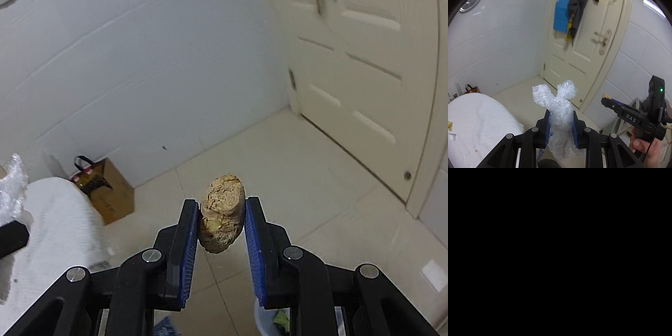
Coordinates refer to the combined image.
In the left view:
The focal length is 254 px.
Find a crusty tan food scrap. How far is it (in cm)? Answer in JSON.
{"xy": [221, 218], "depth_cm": 10.6}
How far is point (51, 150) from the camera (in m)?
1.10
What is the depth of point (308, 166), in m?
1.10
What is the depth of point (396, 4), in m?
0.44
